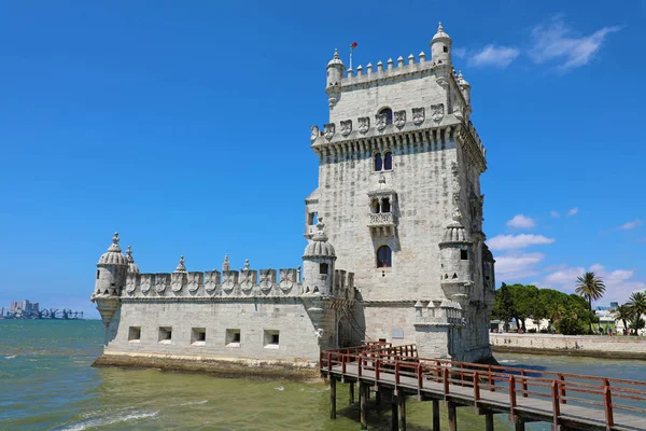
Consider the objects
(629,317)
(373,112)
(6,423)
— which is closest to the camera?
(6,423)

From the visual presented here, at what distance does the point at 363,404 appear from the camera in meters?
21.2

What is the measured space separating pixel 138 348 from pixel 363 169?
65.1 ft

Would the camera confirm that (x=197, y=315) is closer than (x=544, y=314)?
Yes

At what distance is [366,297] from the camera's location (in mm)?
33125

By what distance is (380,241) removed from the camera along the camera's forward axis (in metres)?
33.6

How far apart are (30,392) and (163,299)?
923cm

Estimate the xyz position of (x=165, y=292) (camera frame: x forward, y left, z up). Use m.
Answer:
(34.69, 10.88, -5.31)

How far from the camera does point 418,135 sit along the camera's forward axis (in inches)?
1313

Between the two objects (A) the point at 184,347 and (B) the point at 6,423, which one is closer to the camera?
(B) the point at 6,423

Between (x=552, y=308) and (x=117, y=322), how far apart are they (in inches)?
2467

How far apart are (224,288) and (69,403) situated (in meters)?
10.8

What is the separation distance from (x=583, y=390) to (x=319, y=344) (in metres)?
16.5

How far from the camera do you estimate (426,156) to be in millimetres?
33250

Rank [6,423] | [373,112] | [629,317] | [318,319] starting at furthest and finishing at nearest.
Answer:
[629,317] > [373,112] > [318,319] > [6,423]

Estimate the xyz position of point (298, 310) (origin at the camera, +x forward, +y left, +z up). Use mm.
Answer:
(30141, 1451, -5709)

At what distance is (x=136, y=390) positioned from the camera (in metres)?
28.1

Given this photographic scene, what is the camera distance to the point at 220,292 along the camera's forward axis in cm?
3294

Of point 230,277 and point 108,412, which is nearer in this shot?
point 108,412

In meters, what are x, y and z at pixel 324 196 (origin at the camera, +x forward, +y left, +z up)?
(35.88, -0.12, 1.34)

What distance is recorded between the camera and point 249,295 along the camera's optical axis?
31.8 meters

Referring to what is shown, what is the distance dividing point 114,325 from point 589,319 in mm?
67220

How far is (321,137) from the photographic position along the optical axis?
119 feet
